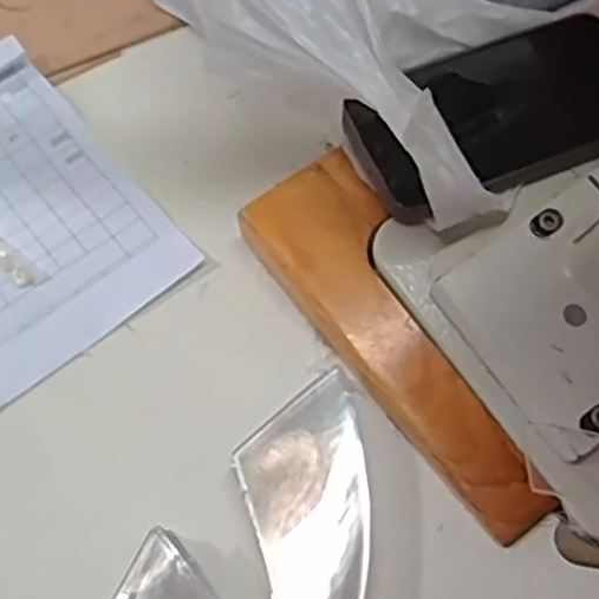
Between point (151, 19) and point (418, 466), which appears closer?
point (418, 466)

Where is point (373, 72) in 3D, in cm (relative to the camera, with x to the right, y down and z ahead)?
(3.0, -9.1, 32.0)

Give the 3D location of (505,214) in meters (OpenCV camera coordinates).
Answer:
(0.097, -0.040, 0.376)

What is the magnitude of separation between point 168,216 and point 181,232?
12 millimetres

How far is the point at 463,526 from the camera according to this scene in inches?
13.43

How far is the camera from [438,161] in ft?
1.11

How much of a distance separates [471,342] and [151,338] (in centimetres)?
15.2

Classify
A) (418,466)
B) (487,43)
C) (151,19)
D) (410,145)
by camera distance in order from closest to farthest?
(410,145)
(418,466)
(487,43)
(151,19)

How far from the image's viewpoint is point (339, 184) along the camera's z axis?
0.39 meters

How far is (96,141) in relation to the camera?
0.44 meters

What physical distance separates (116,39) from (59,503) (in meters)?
0.27

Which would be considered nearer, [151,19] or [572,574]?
[572,574]

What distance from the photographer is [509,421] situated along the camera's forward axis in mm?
353

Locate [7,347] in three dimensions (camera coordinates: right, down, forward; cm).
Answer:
(-13.8, 2.3, 38.4)

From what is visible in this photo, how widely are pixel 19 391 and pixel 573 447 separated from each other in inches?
9.79

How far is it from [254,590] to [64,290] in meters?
0.17

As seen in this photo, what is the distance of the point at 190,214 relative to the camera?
41.8cm

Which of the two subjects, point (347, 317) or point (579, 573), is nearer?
point (579, 573)

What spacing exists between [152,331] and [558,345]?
0.19 meters

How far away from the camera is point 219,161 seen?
433mm

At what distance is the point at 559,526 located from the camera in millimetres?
343

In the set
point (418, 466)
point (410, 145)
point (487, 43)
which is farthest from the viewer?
point (487, 43)

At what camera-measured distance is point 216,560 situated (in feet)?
1.12
